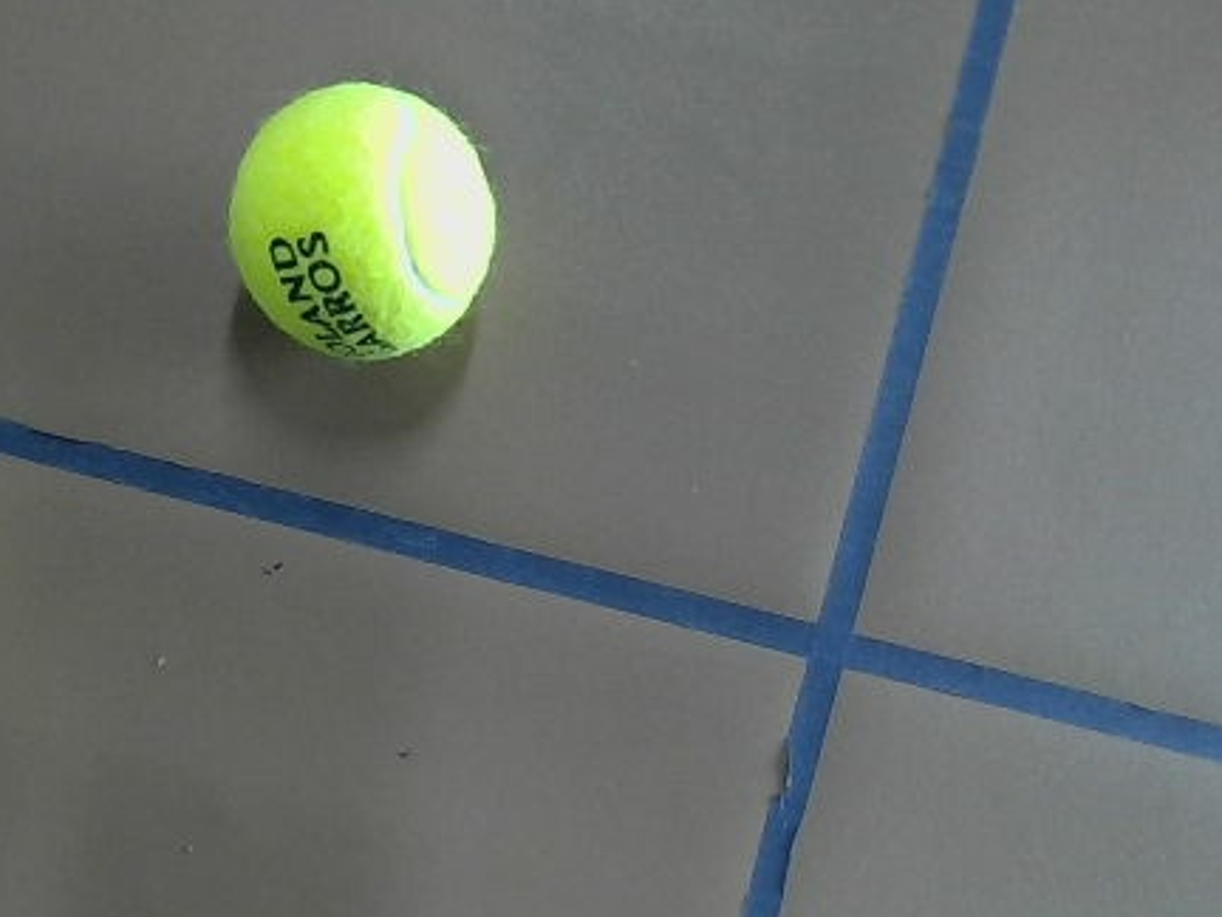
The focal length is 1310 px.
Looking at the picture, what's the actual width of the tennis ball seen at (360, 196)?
Roughly 0.066 metres.

